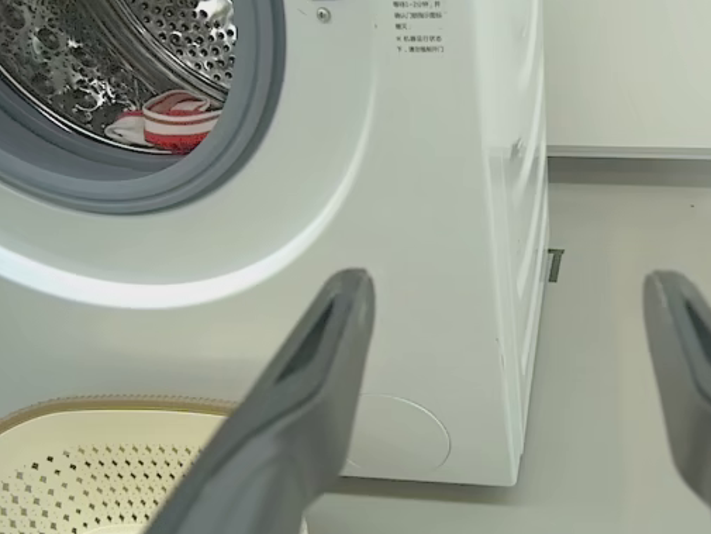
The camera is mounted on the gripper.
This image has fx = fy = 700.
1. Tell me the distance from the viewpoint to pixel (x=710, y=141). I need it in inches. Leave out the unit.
38.5
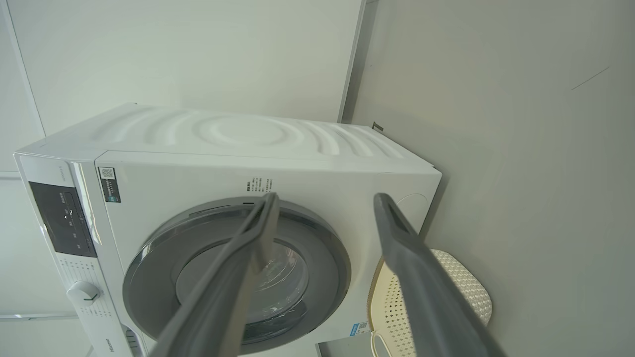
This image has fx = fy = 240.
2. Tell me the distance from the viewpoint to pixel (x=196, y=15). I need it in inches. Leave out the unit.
30.7
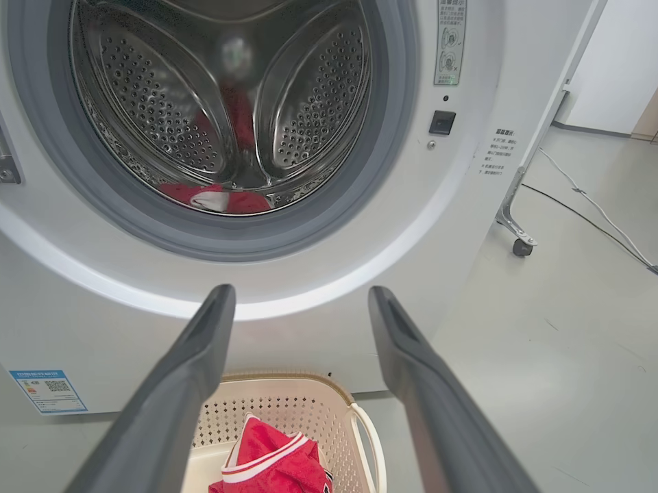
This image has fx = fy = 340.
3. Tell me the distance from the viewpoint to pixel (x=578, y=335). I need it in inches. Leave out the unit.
32.1
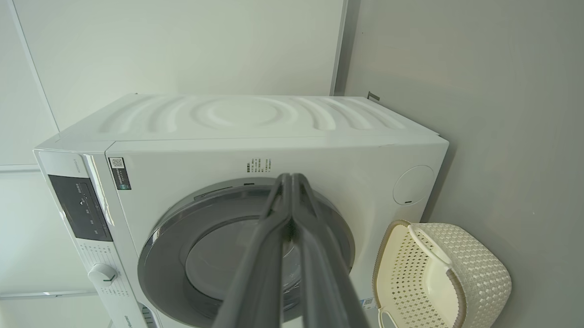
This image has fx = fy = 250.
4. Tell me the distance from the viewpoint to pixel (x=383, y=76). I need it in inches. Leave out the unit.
36.8
